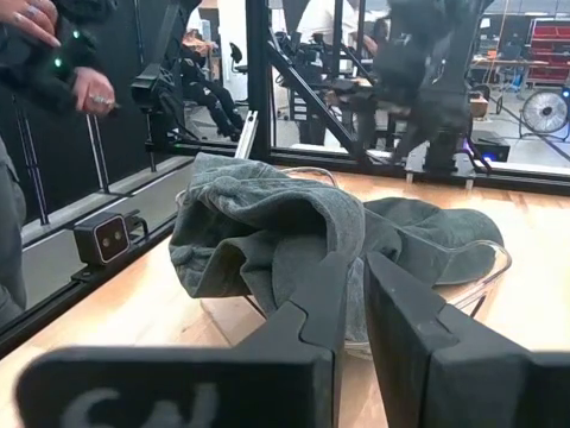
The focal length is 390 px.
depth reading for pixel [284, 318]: 69 mm
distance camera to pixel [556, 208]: 632 mm
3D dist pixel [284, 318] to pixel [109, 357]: 36 mm
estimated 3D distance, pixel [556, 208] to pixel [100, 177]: 3350 mm
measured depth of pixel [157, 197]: 3372 mm
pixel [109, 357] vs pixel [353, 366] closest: pixel [109, 357]
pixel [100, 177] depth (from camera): 3308 mm
